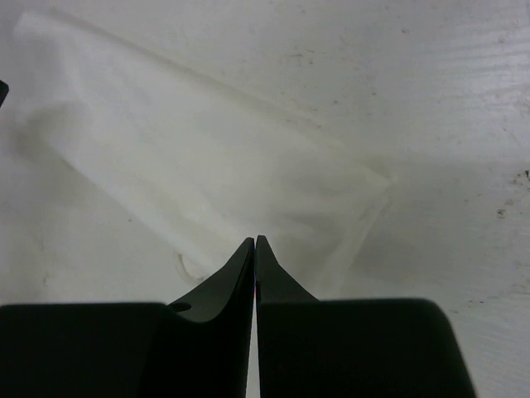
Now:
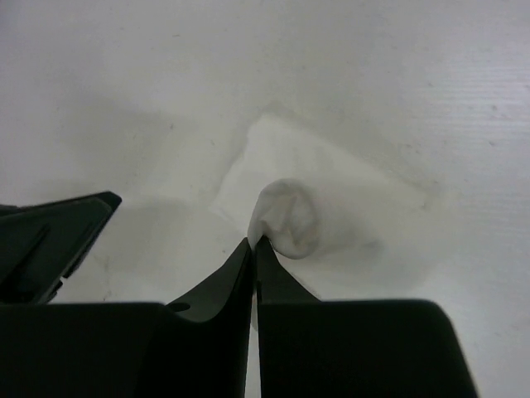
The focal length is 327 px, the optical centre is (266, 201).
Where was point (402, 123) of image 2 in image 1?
[284, 18]
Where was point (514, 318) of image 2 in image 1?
[445, 289]
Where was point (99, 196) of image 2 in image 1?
moved
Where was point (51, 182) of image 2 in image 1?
out of view
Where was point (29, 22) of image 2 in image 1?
out of view
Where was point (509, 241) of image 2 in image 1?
[432, 171]
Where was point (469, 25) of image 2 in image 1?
out of view
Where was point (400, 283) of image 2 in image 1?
[300, 244]
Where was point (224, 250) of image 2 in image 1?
[127, 214]
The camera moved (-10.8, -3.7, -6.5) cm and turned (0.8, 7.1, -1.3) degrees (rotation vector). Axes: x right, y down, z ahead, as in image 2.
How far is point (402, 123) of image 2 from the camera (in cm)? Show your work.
Match in image 1: (284, 18)
Lens distortion: small
With the camera's turn undone = (284, 18) rotated by (-0.8, -7.1, 1.3) degrees = (248, 24)
Shift in x = 248 − 402 = -154 px
Pixels from centre = 248 − 266 = -18 px
Depth = (focal length × move right − pixels from centre × move ahead) ÷ shift = (327 × (-10.8) − (-18) × (-6.5)) ÷ (-154) = (-3531.6 − 117) ÷ (-154) = -3648.6 ÷ (-154) = 23.7 cm
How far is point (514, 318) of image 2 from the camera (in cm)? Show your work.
Match in image 1: (445, 289)
Lens distortion: small
With the camera's turn undone = (445, 289) rotated by (-0.8, -7.1, 1.3) degrees = (394, 292)
Shift in x = 394 − 514 = -120 px
Pixels from centre = 394 − 266 = 128 px
Depth = (focal length × move right − pixels from centre × move ahead) ÷ shift = (327 × (-10.8) − 128 × (-6.5)) ÷ (-120) = (-3531.6 − (-832)) ÷ (-120) = -2699.6 ÷ (-120) = 22.5 cm
